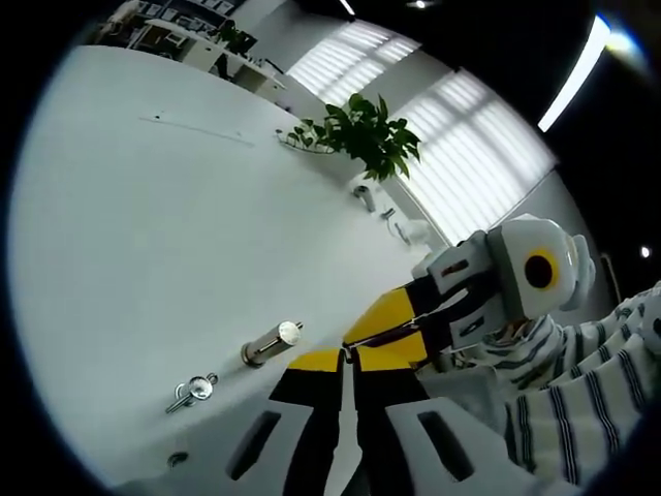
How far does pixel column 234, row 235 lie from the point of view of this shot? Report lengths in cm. 24.8 cm.
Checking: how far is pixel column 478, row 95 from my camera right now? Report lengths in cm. 174.5 cm.
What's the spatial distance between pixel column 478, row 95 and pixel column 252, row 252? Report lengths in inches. 116.6 in.
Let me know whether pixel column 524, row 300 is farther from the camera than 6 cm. Yes.
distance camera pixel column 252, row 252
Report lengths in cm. 25.6 cm.
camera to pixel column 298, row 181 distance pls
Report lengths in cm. 51.7 cm.
